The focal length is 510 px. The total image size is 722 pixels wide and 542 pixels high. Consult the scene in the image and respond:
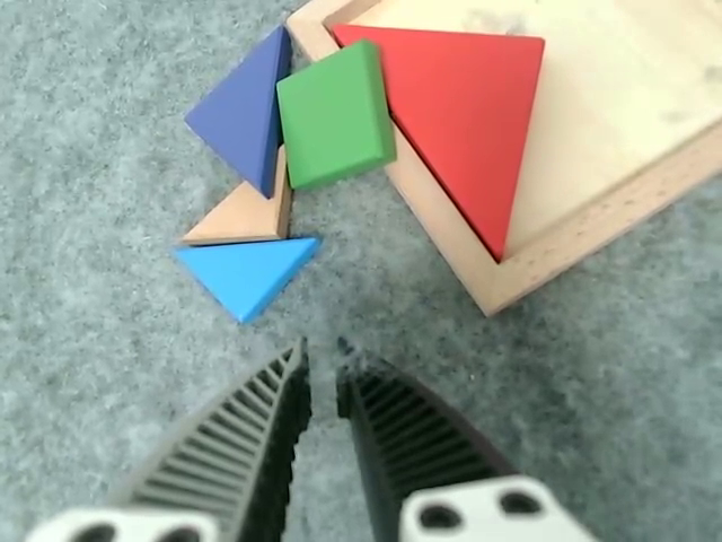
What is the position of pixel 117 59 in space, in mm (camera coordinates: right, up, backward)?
(-96, 87, -206)

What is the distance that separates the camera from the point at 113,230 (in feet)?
0.613

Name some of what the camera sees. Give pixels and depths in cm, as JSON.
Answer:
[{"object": "green square", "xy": [335, 113], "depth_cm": 15.6}]

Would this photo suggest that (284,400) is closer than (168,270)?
Yes

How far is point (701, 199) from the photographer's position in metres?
0.141

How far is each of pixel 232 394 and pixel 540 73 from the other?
0.132 m

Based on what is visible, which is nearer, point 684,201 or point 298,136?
point 684,201

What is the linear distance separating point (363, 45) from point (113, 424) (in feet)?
0.473

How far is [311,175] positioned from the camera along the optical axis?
0.161m

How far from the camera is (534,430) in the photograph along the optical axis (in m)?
0.138

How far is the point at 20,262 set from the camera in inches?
7.62

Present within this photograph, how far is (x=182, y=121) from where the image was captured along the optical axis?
0.625 ft

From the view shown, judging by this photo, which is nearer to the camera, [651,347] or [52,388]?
[651,347]

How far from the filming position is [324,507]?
0.146 meters

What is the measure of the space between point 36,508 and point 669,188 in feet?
0.711

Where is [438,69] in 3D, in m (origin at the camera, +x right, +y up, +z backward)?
(0.025, 0.064, -0.160)

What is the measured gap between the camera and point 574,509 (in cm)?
13.1

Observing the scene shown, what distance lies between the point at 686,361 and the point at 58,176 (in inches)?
8.71
